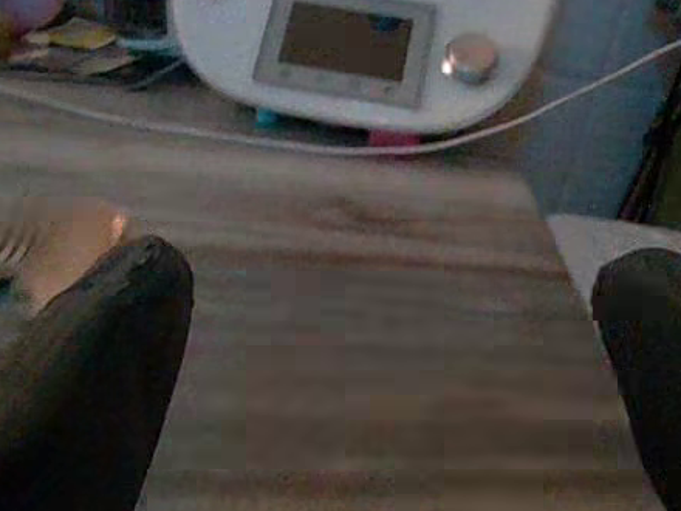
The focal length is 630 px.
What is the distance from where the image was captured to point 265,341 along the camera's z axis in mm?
225

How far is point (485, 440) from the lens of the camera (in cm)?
19.7

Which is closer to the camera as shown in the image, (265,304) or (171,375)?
(171,375)

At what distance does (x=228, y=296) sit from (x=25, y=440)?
0.621 feet

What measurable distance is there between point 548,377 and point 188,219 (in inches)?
6.90

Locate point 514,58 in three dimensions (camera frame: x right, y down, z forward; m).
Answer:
(0.114, -0.130, 0.405)

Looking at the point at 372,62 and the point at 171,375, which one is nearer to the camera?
the point at 171,375

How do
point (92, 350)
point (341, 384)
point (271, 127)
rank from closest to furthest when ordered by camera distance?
point (92, 350) → point (341, 384) → point (271, 127)

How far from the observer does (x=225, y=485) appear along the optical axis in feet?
0.558

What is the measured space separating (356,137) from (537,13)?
146 millimetres

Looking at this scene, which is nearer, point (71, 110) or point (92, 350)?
point (92, 350)

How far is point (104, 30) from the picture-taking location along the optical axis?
576mm

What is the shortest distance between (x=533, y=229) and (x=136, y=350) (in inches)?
11.39

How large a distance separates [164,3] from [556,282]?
43.5 centimetres

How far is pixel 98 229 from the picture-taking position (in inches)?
10.80

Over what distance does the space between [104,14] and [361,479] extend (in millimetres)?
562

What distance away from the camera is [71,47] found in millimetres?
528

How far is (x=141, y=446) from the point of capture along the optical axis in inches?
3.25

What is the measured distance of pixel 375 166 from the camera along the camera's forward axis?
1.275 feet

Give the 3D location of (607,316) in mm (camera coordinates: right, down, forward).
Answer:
(42, 10, 99)

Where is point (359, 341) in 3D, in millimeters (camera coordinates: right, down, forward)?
(7, 31, 232)

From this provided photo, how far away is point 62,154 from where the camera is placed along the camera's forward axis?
0.350 meters

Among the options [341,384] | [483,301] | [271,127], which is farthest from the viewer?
[271,127]
